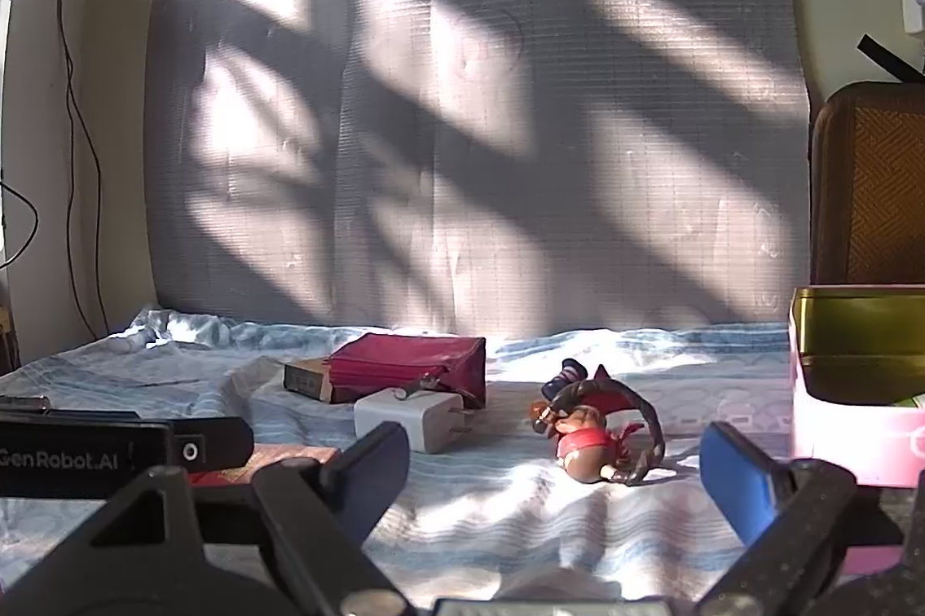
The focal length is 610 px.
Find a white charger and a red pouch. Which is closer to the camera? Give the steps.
White charger: pixel (432, 419), depth ≈ 35.1 cm
Red pouch: pixel (377, 359), depth ≈ 40.8 cm
Comparison: 35.1 < 40.8
Closer: white charger
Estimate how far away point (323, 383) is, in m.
0.438
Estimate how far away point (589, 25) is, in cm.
53.2
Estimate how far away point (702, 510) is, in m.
0.265
